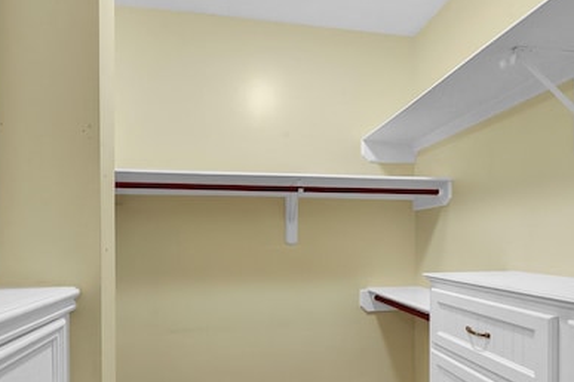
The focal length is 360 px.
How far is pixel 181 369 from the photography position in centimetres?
179

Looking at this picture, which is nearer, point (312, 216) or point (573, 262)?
point (573, 262)

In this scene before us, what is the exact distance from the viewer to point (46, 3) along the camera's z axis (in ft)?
3.05

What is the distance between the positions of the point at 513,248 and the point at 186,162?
1.55 m

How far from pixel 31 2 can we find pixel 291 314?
1624 millimetres

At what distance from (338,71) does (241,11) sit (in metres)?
0.61

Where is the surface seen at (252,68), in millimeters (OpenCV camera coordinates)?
(-183, -640, 2059)

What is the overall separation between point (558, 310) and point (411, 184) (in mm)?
1029

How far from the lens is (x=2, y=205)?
0.85 metres

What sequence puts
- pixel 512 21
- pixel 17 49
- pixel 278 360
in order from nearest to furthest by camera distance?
pixel 17 49 → pixel 512 21 → pixel 278 360

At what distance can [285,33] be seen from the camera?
2111 mm

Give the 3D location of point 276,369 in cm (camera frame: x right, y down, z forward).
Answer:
(-6, 98, 186)

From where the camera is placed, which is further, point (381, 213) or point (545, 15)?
point (381, 213)

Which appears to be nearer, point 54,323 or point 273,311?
point 54,323

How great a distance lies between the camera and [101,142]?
3.00 ft

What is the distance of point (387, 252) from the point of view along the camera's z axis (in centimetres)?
205

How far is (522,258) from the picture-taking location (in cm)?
132

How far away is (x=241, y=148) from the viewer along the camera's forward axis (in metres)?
1.99

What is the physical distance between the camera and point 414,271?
6.70ft

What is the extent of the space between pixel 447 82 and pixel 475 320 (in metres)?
0.81

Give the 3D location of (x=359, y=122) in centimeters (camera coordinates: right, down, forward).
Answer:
(42, -37, 213)

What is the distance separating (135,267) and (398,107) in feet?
5.64

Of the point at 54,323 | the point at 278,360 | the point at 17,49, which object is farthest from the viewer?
the point at 278,360
